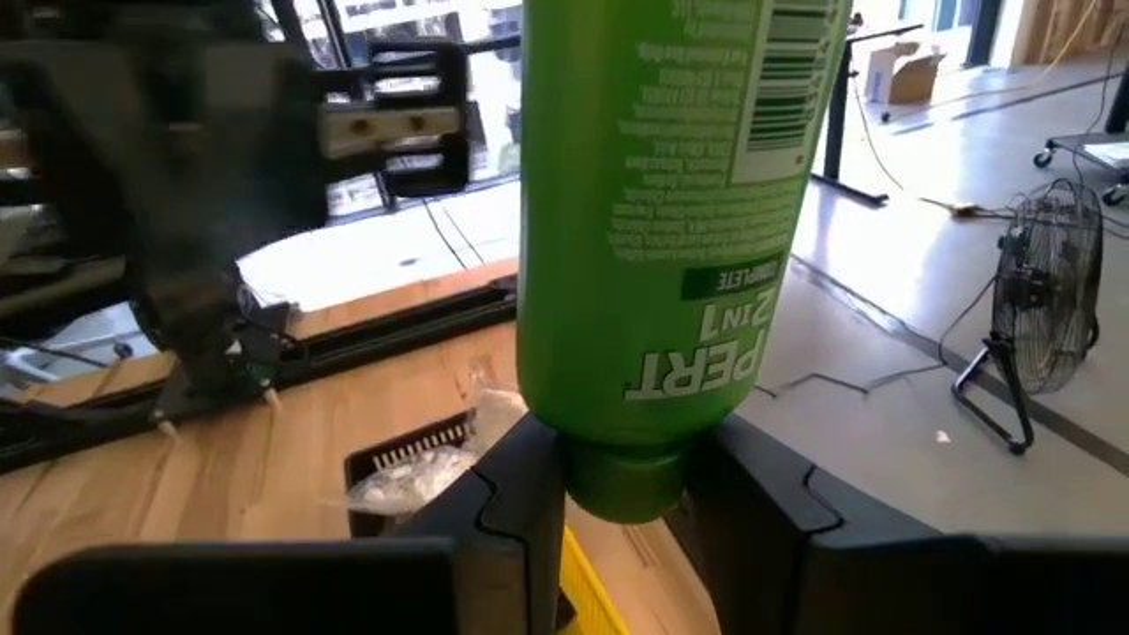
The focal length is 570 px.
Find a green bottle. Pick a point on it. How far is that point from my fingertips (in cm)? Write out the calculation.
Where the fingertips would meet: pixel (631, 414), depth ≈ 10.9 cm
Green bottle: pixel (676, 89), depth ≈ 6.3 cm
Ahead = object depth − fingertip depth = 6.3 − 10.9 = -4.6 cm
Right of the fingertips ≈ 0.1 cm
Down from the fingertips ≈ -4.4 cm
Straight-line distance = √(ahead² + right² + down²) = √((-4.6)² + 0.1² + (-4.4)²) = 6.4 cm
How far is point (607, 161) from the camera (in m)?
0.068
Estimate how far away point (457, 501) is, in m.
0.065
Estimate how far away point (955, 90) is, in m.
4.109
